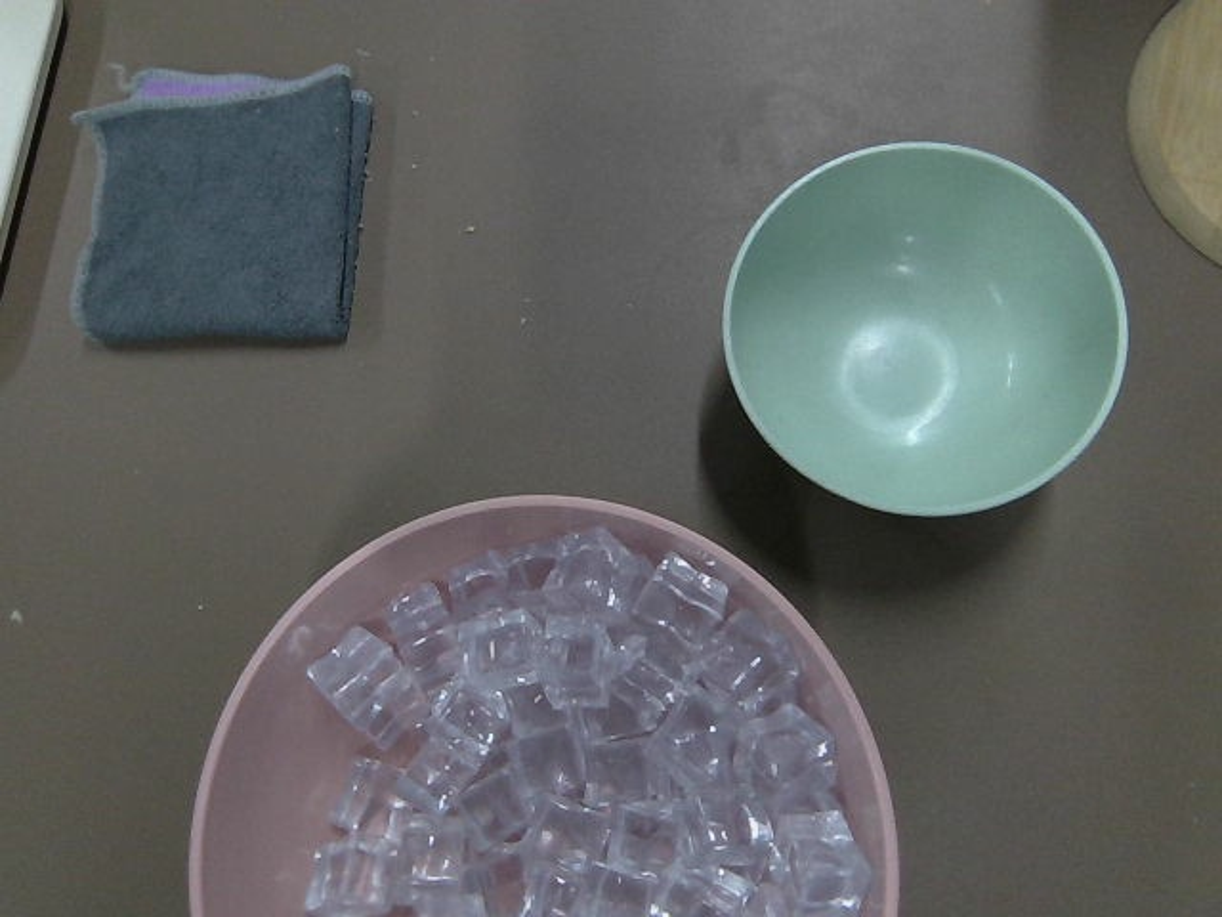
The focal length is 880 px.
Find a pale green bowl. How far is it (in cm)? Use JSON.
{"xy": [927, 329], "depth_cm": 35.6}
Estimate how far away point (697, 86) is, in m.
0.394
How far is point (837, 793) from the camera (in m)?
0.267
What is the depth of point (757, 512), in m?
0.354
